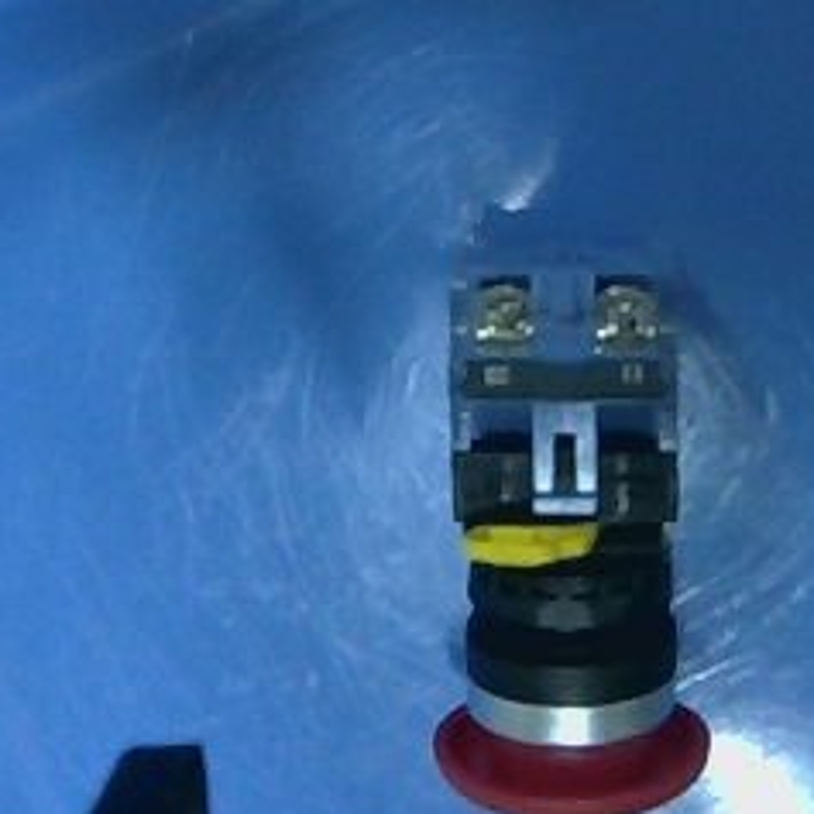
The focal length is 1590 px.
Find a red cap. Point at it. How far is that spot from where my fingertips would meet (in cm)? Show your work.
Where the fingertips would meet: at (682, 769), depth ~ 16.0 cm
Red cap: at (516, 777), depth ~ 21.1 cm
Ahead = object depth - fingertip depth = 21.1 - 16.0 = 5.1 cm
Right of the fingertips ~ -1.8 cm
Down from the fingertips ~ 1.9 cm
Total distance = sqrt(ahead**2 + right**2 + down**2) = sqrt(5.1**2 + (-1.8)**2 + 1.9**2) = 5.7 cm
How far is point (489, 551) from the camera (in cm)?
20.1
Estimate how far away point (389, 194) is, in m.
0.24
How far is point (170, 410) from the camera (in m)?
0.24
